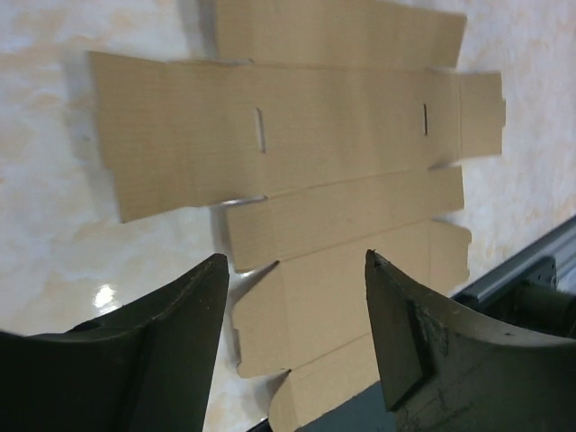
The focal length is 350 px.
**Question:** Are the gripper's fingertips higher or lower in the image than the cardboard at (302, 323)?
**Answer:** In the image, the gripper's fingertips appear higher than the cardboard at (302, 323).

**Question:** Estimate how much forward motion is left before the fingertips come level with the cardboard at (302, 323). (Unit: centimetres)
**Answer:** Only counting the approach direction, the cardboard at (302, 323) is forward of the fingertip plane by 3.3 cm.

